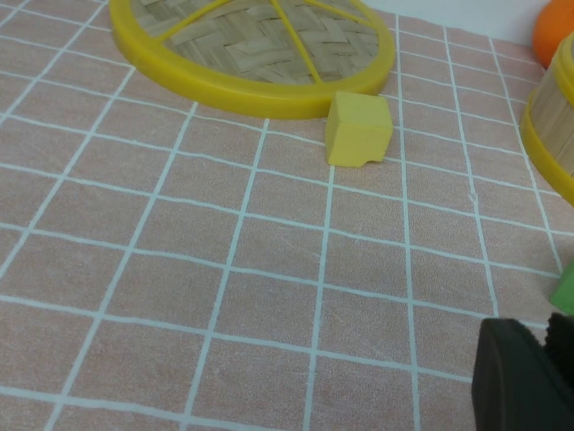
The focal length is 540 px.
The surface at (528, 282) appears at a camera distance of 31.4 cm.
The surface at (214, 190) appears at a camera distance of 32.0 cm.
The surface at (179, 175) appears at a camera distance of 32.3 cm.
The surface at (494, 39) appears at a camera distance of 55.0 cm.
The surface at (438, 255) appears at a camera distance of 31.6 cm.
The surface at (421, 288) appears at a camera distance of 29.5 cm.
The surface at (438, 255) and the surface at (18, 364) are 22.0 cm apart.
